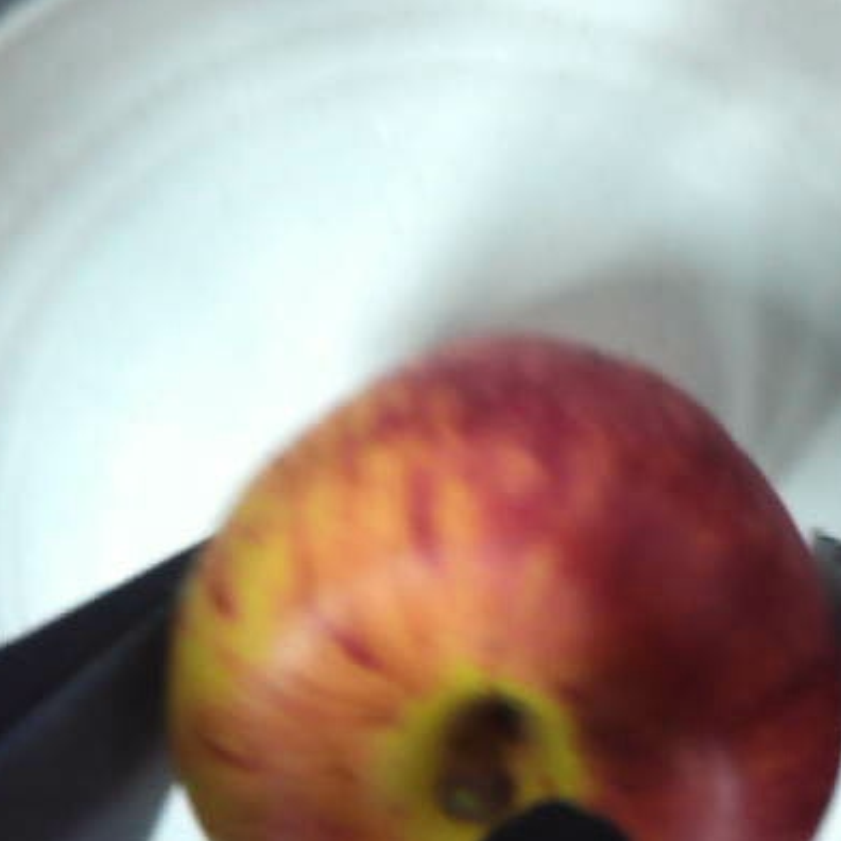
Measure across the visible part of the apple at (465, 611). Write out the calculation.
True size ≈ 6.5 cm
Endpoints: (177, 611), (827, 611)
Size in pixels = 827 - 177 = 650 px
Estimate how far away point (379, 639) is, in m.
0.09
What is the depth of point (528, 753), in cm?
8.8
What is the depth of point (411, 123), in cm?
13.6
